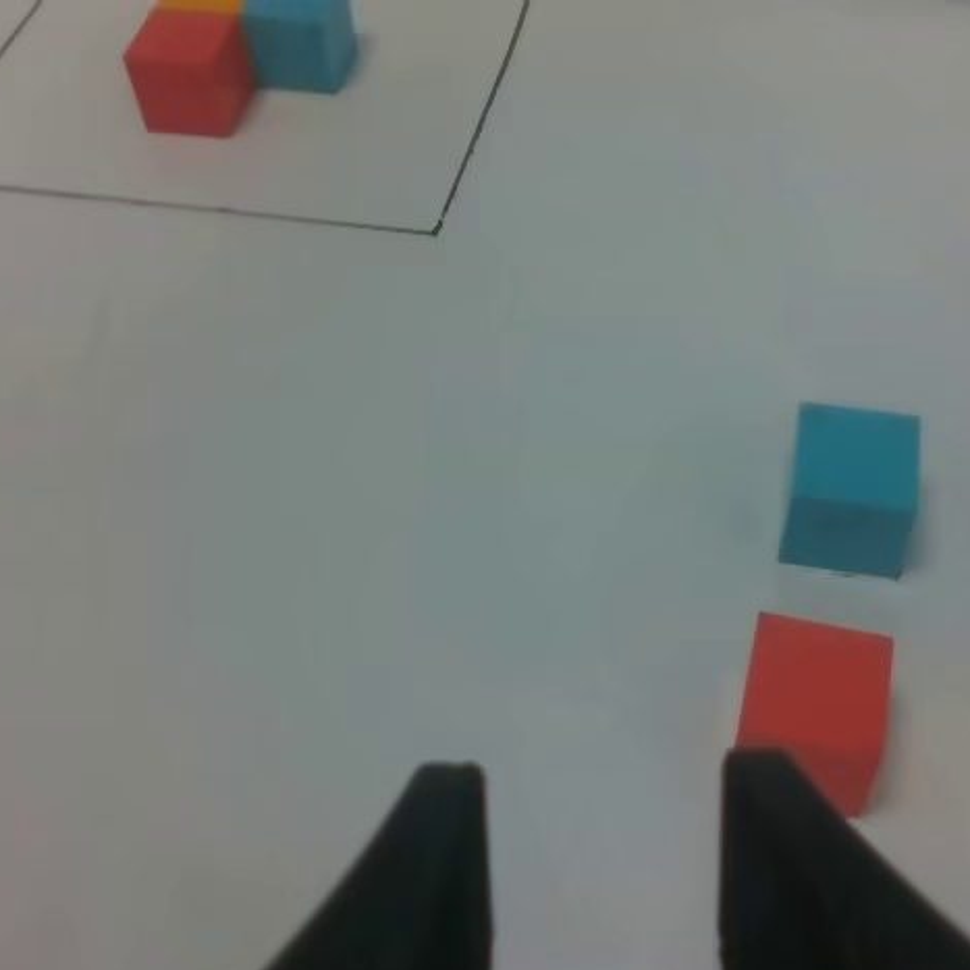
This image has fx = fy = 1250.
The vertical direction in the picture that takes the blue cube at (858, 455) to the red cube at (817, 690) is down.
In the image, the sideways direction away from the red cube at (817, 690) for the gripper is left.
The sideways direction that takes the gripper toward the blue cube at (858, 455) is right.
